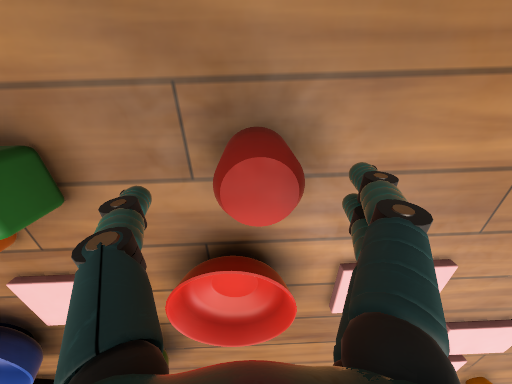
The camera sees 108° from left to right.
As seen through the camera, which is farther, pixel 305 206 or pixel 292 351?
pixel 292 351

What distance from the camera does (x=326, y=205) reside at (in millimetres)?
193

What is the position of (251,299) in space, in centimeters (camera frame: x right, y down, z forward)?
(-0.6, 14.3, 24.9)

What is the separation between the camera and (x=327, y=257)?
0.229 metres

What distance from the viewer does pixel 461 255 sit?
0.234 meters

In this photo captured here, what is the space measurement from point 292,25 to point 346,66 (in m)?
0.047

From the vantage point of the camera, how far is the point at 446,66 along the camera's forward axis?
0.138 m

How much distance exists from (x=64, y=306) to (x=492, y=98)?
0.497 m

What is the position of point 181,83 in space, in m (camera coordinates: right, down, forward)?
(-0.055, -0.080, 0.138)

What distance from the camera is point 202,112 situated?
14.8 centimetres

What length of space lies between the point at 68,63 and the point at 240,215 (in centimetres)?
16.0

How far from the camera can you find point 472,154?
6.72 inches

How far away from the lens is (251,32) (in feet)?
0.412

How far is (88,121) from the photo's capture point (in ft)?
0.489

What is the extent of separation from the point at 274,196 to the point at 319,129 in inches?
3.18

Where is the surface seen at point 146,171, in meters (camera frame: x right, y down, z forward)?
(-0.099, -0.019, 0.170)

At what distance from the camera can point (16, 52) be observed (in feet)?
0.418

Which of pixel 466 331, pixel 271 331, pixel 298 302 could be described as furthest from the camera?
pixel 466 331

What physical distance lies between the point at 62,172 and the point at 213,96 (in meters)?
0.154

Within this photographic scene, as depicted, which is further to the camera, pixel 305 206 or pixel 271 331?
pixel 271 331

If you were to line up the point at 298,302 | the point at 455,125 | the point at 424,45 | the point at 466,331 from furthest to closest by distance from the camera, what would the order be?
the point at 466,331, the point at 298,302, the point at 455,125, the point at 424,45

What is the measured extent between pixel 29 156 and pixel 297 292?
31.2 centimetres

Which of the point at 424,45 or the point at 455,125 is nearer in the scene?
the point at 424,45
